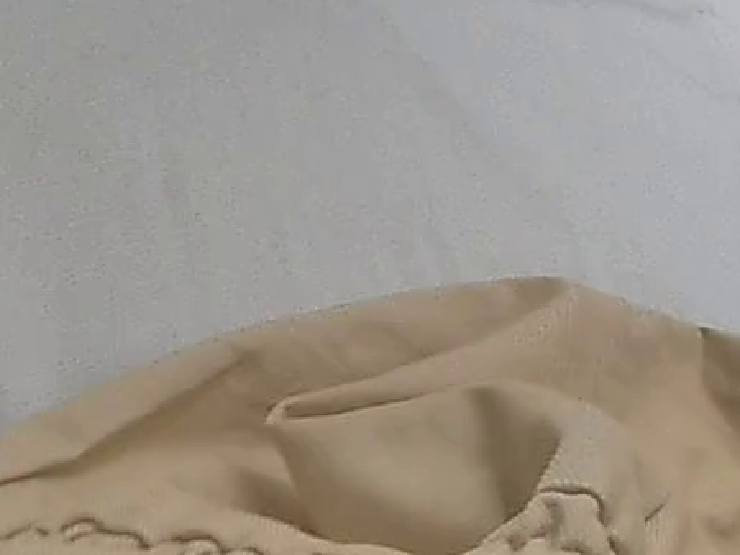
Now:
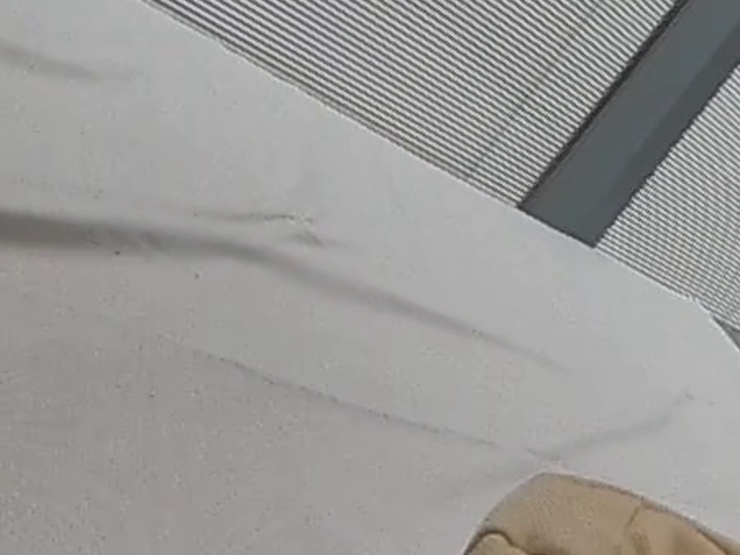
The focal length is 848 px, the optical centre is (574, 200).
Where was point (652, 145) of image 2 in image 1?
out of view
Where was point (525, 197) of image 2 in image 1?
out of view
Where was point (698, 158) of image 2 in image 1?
out of view
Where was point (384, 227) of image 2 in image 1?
out of view
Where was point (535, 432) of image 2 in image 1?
out of view
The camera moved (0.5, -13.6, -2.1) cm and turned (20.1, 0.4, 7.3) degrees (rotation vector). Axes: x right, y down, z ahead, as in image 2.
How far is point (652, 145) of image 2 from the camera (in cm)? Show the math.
Same point in image 1: out of view, so can't triangulate
Estimated depth ≈ 148.2 cm
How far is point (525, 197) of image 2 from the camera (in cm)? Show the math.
Same point in image 1: out of view, so can't triangulate
Estimated depth ≈ 156.8 cm
